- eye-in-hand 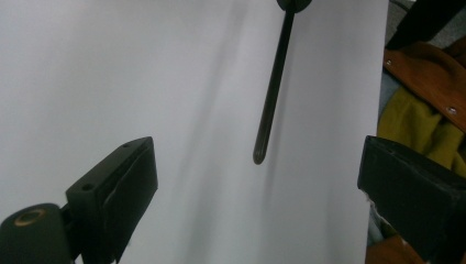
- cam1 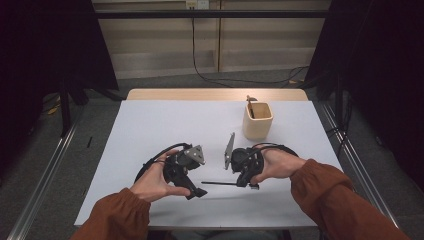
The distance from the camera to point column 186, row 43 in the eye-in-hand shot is eight inches.
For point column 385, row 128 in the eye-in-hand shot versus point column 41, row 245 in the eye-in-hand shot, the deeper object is point column 385, row 128 in the eye-in-hand shot.
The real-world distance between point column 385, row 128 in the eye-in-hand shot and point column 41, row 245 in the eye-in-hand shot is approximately twelve inches.
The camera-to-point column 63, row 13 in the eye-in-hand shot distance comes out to eight inches.
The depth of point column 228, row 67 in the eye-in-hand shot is eight inches.
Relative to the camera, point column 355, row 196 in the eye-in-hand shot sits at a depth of seven inches.
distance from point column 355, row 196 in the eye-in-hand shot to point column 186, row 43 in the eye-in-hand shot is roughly seven inches
